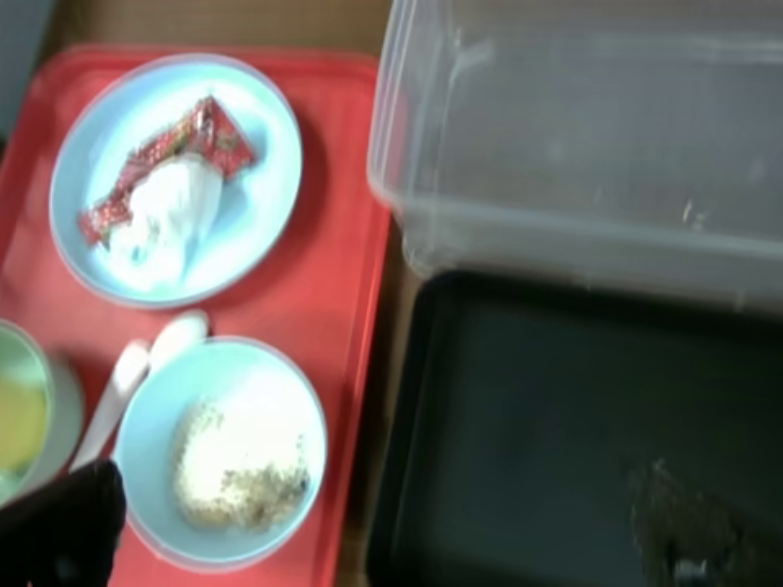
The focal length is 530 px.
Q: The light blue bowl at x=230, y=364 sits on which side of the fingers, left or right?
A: Left
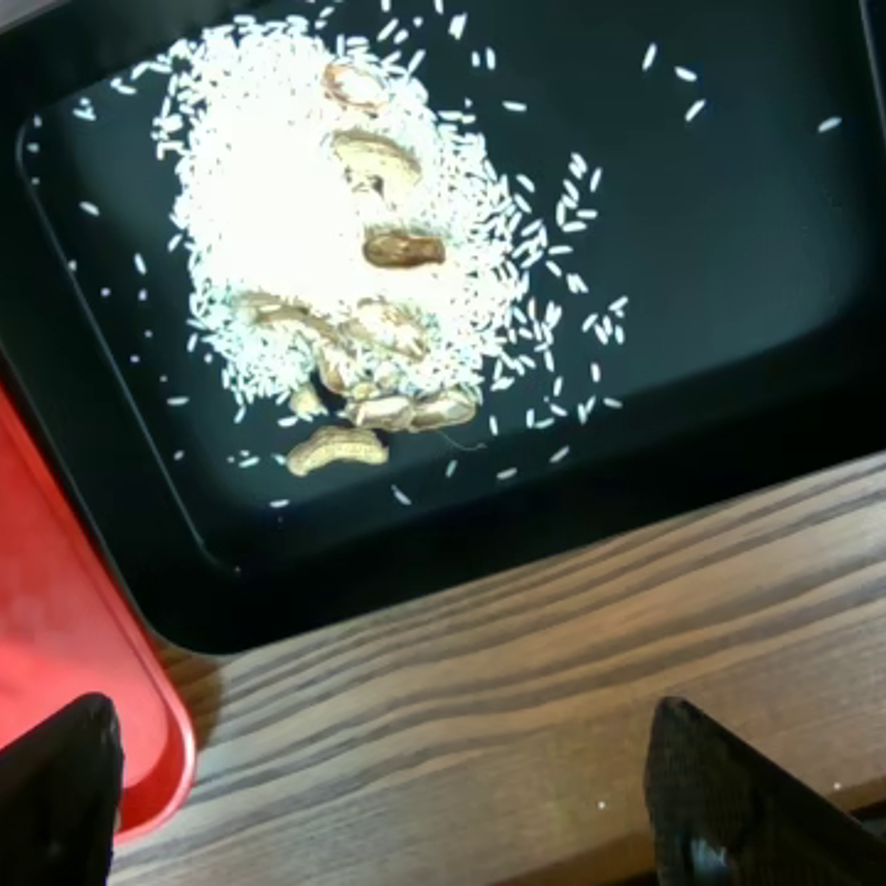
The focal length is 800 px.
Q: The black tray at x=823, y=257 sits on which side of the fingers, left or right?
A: Right
